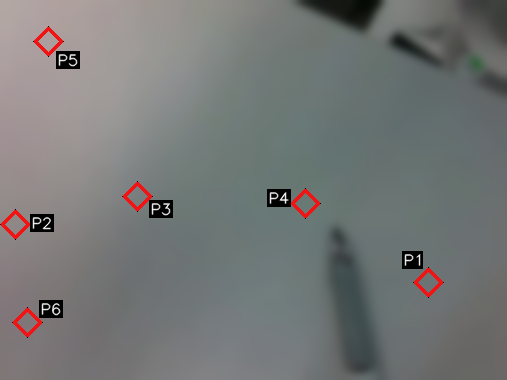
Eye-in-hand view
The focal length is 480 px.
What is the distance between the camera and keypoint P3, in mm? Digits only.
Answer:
226
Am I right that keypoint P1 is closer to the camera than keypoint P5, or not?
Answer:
yes
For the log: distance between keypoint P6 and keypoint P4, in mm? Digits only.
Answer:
142
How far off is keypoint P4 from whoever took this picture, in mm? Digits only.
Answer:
210
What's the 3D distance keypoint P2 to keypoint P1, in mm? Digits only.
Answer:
190
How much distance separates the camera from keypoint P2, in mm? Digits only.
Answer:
236
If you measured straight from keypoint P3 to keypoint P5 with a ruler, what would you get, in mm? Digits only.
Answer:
95
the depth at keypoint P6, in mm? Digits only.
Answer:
229
